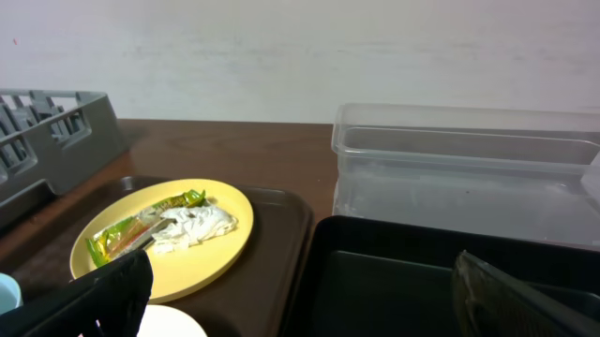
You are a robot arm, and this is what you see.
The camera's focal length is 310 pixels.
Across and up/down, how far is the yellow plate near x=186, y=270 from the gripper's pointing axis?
Left: 110 mm, down: 145 mm
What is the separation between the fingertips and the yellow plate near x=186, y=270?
Around 240 mm
